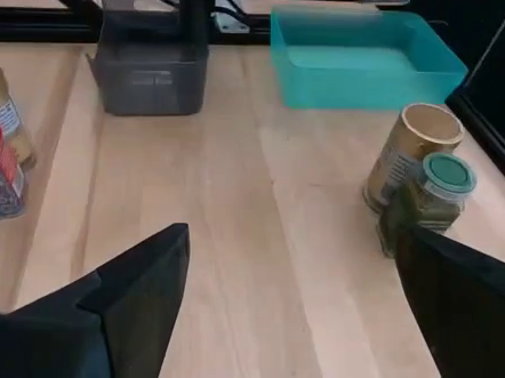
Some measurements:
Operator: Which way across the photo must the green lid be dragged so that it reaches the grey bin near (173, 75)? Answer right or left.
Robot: left
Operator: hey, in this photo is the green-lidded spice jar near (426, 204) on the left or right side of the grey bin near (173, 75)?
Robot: right
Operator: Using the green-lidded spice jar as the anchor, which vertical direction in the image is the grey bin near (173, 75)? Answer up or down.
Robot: up
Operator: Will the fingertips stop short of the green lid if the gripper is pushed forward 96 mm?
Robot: yes
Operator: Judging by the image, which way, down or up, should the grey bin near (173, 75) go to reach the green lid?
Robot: down
